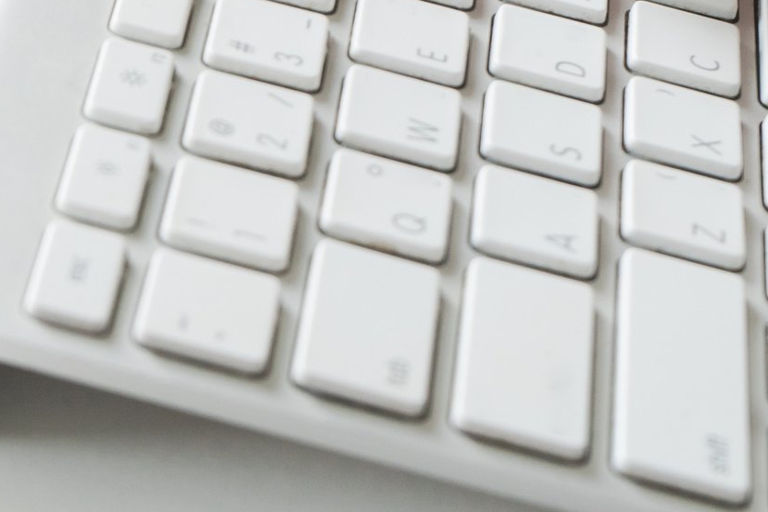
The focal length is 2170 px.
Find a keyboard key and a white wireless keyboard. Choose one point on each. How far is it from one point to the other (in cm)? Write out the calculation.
Keyboard key: pixel (681, 378), depth ≈ 25.9 cm
White wireless keyboard: pixel (426, 62), depth ≈ 28.7 cm
Difference across the image ≈ 4.5 cm
Depth difference = 28.7 - 25.9 = 2.8 cm
Total distance = √(difference across the image² + depth difference²) = √(4.5² + 2.8²) = 5.3 cm
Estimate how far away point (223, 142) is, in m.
0.272
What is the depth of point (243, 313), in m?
0.256
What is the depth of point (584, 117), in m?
0.284
